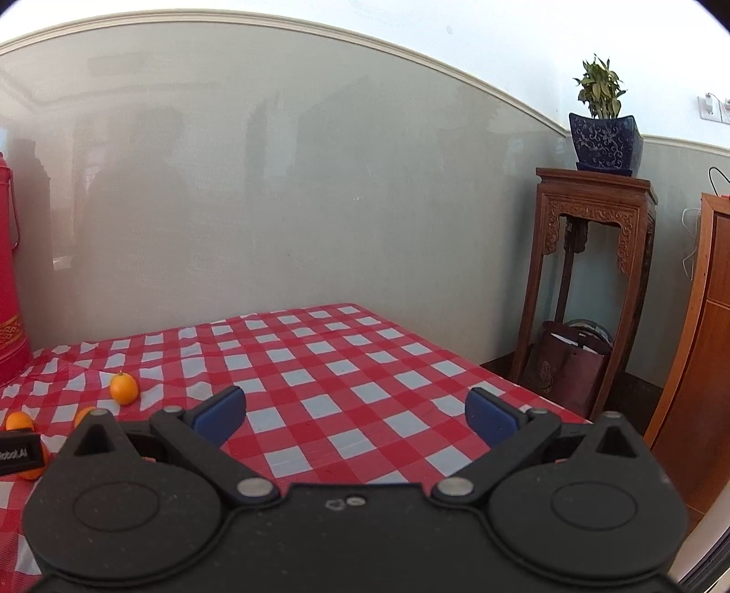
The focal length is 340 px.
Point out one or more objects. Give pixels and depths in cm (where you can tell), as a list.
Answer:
- small orange (124, 388): 27.4 cm
- carved wooden stand (595, 177): 59.7 cm
- wooden cabinet (698, 342)
- potted plant (602, 132): 59.2 cm
- cloth (319, 365): 40.1 cm

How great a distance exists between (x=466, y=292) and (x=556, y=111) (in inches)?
32.20

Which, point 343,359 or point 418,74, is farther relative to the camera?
point 418,74

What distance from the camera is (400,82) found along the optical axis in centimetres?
59.1

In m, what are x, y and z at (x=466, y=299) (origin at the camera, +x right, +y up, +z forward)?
(0.285, 0.027, 0.858)

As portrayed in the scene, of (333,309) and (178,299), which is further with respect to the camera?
(333,309)

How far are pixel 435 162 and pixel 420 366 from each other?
0.50m

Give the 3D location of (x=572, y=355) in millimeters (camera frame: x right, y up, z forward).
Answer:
(539, -114, 724)

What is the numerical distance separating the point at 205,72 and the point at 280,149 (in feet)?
0.65

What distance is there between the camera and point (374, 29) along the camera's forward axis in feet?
1.78

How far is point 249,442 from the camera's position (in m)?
0.26

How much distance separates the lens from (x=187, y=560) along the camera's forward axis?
0.04 m

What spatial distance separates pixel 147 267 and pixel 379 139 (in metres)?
0.48

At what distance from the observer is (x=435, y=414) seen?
306 millimetres

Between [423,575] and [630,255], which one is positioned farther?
[630,255]

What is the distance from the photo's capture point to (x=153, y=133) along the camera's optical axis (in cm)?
40.3

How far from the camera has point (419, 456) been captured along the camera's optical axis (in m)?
0.25

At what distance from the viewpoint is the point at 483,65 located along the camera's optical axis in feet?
2.33
